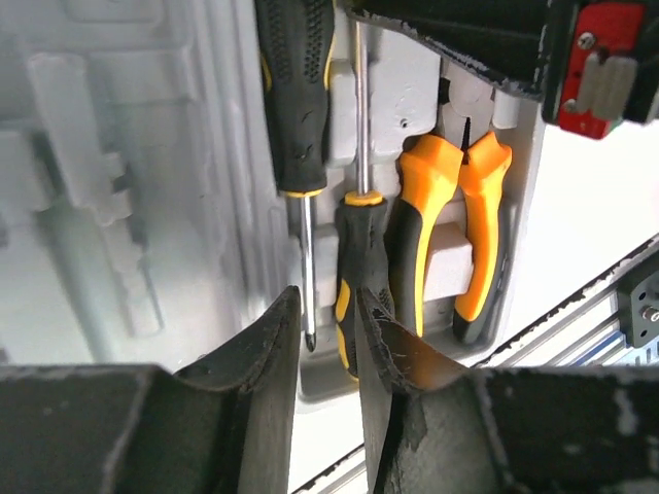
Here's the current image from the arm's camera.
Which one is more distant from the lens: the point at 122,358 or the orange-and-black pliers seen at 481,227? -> orange-and-black pliers seen at 481,227
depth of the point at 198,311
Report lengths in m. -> 0.157
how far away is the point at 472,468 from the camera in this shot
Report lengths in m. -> 0.037
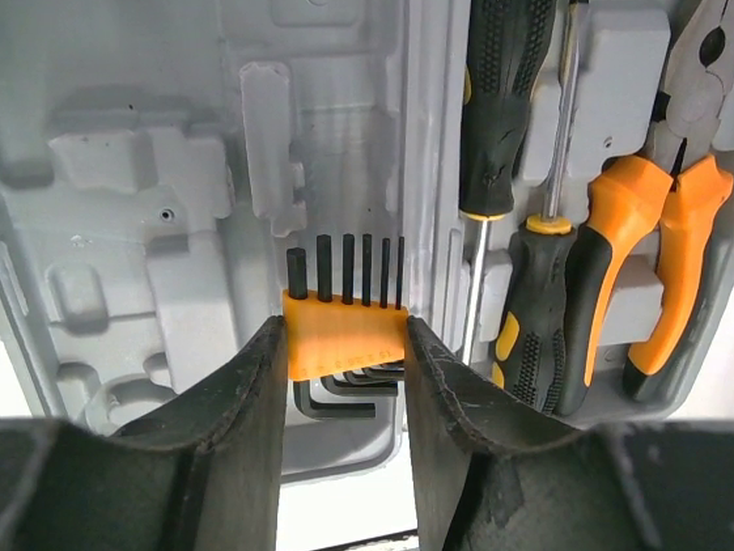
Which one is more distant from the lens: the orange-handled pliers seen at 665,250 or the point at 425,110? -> orange-handled pliers seen at 665,250
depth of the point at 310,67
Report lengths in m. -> 0.137
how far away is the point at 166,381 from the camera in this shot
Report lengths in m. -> 0.168
